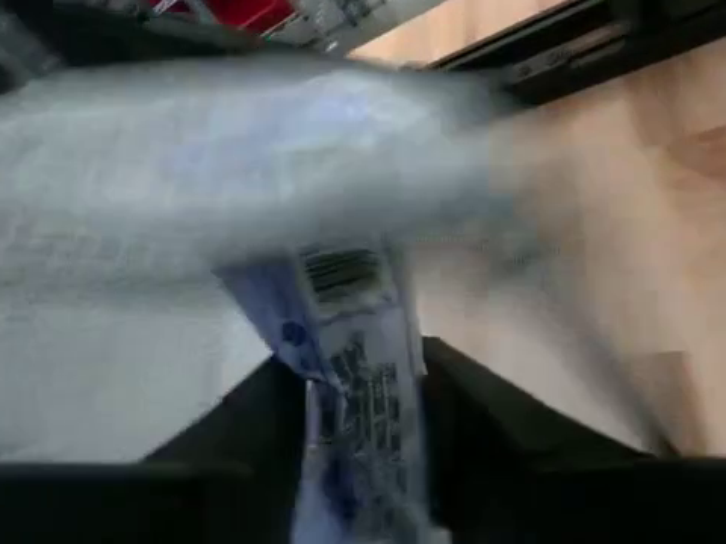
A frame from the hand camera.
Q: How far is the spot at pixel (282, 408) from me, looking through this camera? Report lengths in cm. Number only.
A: 7.1
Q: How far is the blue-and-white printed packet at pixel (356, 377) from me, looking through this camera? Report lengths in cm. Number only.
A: 7.7
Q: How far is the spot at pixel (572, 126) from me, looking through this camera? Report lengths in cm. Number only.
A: 33.8
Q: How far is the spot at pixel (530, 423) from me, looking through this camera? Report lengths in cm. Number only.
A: 6.8
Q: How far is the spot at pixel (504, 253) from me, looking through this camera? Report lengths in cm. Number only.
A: 31.4
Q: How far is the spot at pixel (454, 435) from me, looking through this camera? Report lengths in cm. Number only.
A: 8.1
